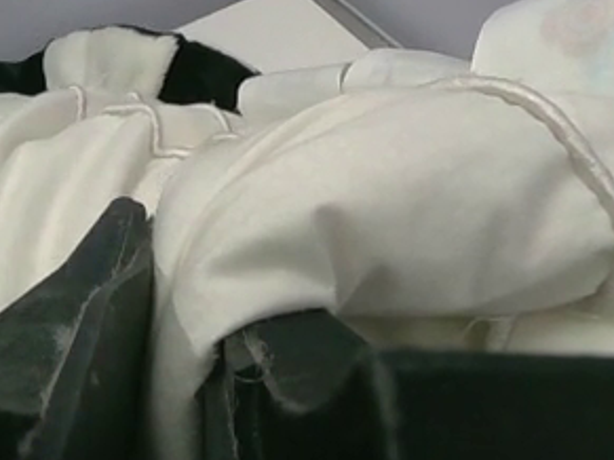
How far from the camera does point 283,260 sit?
10.0 centimetres

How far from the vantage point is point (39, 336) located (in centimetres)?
8.5

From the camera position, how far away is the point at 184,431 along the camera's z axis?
0.09 m

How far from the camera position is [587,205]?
0.12 meters

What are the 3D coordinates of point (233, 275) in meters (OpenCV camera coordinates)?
(-0.009, 0.005, 0.098)

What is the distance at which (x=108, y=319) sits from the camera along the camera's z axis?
90mm

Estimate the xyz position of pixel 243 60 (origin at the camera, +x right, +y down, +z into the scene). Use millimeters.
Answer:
(-62, -166, 798)

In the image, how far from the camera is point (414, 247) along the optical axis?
112 mm

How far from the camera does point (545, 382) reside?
0.04 metres

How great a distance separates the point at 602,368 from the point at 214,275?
0.07 metres

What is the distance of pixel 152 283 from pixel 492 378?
74 mm

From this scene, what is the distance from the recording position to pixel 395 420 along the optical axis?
0.04 m

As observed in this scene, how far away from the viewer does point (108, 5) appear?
2.782ft

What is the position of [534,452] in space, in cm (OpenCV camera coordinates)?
(0.9, 0.8, 3.5)

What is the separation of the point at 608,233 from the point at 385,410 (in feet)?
0.31
